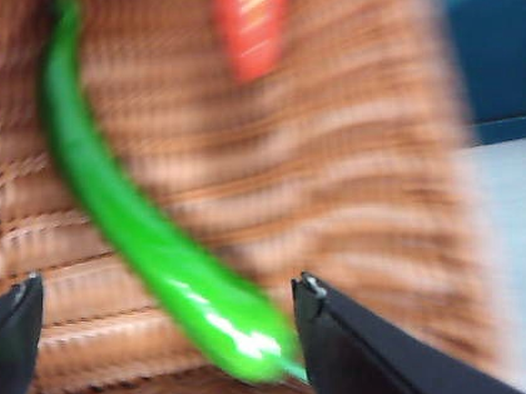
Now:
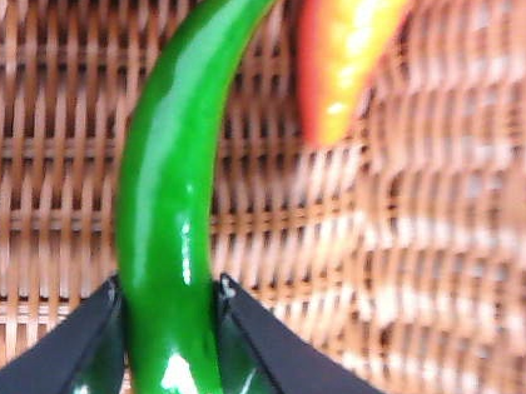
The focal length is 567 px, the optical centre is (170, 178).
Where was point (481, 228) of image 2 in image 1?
[379, 152]
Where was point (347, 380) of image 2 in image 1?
on the gripper
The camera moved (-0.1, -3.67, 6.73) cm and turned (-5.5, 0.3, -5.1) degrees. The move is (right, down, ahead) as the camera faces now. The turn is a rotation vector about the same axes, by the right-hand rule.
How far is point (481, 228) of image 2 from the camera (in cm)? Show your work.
Match in image 1: (379, 152)
Lens distortion: small
Corrected for the turn = (379, 152) rotated by (5.5, -0.3, 5.1) degrees = (381, 116)
Shift in y = 116 - 228 = -112 px
Pixels from centre = 116 - 178 = -62 px
Depth = (focal length × move down - pixels from centre × move ahead) / shift = (567 × (-3.67) - (-62) × 6.73) / (-112) = (-2080.89 - (-417.26)) / (-112) = -1663.63 / (-112) = 14.9 cm
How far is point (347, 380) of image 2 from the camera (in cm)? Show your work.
Match in image 1: it moves with the camera, so can't triangulate
Depth by eye ≈ 8.6 cm
